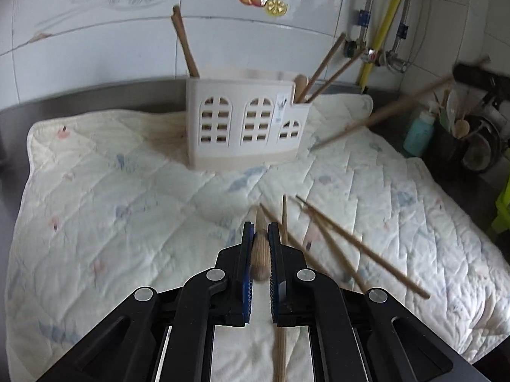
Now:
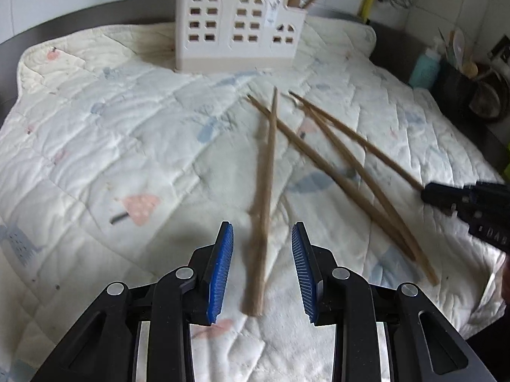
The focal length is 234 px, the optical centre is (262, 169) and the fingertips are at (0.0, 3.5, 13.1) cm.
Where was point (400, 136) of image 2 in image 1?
[391, 227]
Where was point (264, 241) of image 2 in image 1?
[284, 343]
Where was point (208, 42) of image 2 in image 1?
[219, 144]
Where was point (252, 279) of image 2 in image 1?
[277, 369]
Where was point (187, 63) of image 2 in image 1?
[200, 161]
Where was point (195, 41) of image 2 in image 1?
[208, 143]
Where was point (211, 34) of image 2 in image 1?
[222, 136]
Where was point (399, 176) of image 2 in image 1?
[386, 272]
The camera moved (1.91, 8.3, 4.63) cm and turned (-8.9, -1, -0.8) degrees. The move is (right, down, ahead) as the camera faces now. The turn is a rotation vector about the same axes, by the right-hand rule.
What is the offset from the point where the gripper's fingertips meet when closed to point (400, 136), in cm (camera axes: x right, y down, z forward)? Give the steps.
In image 1: (391, 227)
Lens distortion: too large to triangulate
Depth by eye: about 26.6 cm
Right of the camera: about 18.0 cm
Down from the camera: about -4.3 cm
From the fingertips = (right, down, depth) - fingertips = (18.0, -4.3, 26.6) - (0.0, 3.5, 13.1) = (18.0, -7.8, 13.5) cm
Would the fingertips close on that exact spot? no
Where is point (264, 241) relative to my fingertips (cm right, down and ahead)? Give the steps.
In image 1: (284, 343)
Lens distortion: too large to triangulate
Depth by eye: about 14.2 cm
Right of the camera = (x - centre x) * depth / focal length = (264 - 262) * 14.2 / 234 = 0.1 cm
Down from the camera = (y - centre y) * depth / focal length = (241 - 169) * 14.2 / 234 = 4.4 cm
From the fingertips = (right, down, depth) - fingertips = (0.1, 4.4, 14.2) - (0.0, 3.5, 13.1) = (0.1, 0.9, 1.1) cm
Would the fingertips close on that exact spot? maybe
